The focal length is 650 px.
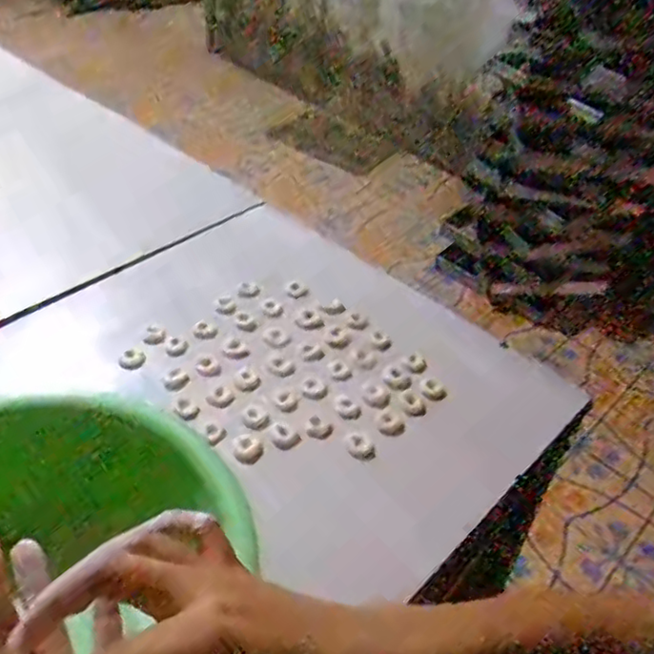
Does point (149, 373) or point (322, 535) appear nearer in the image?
point (322, 535)

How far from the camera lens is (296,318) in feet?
2.33

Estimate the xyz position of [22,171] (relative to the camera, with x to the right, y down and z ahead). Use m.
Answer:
(-0.456, -0.233, 0.979)

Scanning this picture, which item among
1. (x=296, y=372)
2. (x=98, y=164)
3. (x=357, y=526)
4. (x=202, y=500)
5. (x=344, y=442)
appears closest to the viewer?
(x=202, y=500)

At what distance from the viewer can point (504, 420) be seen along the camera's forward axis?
82.3 cm

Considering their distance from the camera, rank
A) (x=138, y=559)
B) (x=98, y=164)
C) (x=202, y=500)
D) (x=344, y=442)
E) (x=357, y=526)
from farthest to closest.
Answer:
(x=98, y=164)
(x=344, y=442)
(x=357, y=526)
(x=202, y=500)
(x=138, y=559)

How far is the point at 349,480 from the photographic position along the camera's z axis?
0.54 meters

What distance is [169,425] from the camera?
0.48 m

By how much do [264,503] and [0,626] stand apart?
0.30 metres

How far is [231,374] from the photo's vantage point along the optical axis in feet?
2.14

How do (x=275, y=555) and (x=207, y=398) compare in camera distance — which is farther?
(x=207, y=398)

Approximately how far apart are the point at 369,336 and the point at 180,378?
19.7cm

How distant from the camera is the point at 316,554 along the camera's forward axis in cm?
53.2

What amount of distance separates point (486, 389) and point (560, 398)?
96mm

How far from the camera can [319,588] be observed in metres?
0.53

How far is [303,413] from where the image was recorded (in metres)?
0.61

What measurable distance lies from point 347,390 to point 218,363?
13.5 centimetres

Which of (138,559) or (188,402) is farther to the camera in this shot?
(188,402)

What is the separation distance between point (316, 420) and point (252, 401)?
0.226 feet

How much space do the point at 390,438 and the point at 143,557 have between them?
1.251 feet

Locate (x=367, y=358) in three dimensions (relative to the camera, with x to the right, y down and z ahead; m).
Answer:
(0.041, 0.032, 0.656)

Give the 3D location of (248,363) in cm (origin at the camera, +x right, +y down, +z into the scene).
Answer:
(-8.0, 3.7, 66.5)

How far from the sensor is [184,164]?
3.114 feet
